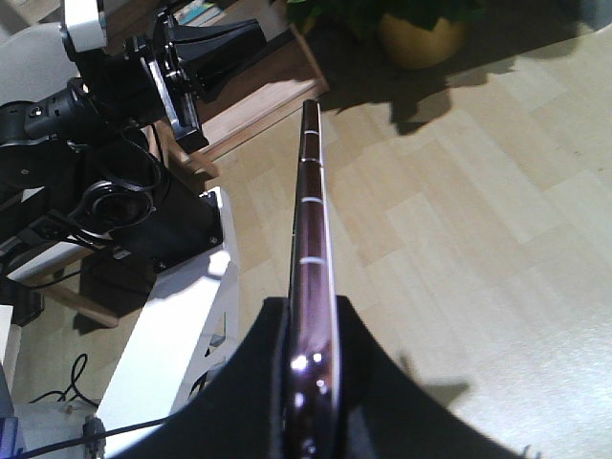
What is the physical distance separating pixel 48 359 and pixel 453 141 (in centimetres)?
158.1

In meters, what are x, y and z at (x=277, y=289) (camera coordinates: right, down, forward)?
(-0.096, 0.230, 1.432)

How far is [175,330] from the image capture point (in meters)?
0.486

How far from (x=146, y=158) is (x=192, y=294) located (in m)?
0.151

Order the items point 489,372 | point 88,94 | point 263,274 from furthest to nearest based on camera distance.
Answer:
point 263,274, point 489,372, point 88,94

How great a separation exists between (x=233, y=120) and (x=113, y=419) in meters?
1.475

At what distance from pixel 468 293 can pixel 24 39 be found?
1.302 meters

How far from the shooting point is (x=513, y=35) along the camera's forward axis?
5.189ft

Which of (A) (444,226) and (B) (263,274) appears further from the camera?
(B) (263,274)

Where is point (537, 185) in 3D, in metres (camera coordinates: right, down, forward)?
(0.609, -0.073, 1.278)

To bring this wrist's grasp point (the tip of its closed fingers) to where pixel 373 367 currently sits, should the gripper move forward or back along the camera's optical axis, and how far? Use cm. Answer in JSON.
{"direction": "back", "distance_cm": 3.7}

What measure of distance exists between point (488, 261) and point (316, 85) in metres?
0.931

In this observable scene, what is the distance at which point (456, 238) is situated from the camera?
1.293 metres

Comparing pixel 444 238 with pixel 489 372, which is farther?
pixel 444 238

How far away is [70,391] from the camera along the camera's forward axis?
152.9cm

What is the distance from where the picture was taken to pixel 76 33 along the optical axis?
1.093 feet

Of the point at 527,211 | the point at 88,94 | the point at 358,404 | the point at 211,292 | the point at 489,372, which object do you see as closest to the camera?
the point at 358,404

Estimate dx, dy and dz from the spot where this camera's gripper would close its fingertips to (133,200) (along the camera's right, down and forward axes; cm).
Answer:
(-15.5, -4.1, 29.8)

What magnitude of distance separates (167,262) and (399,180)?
41.46 inches

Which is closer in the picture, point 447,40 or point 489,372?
point 489,372

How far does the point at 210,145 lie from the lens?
183.1 centimetres

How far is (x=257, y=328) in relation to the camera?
98 mm

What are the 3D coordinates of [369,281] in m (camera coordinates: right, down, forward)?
(0.168, 0.191, 1.323)

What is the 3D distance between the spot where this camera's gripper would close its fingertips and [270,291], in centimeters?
134.2

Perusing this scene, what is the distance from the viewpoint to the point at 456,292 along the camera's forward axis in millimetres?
1217

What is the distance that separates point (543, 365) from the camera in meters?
1.059

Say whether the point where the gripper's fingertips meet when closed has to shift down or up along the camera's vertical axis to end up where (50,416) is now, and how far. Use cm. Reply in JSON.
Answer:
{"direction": "down", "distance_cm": 17.7}
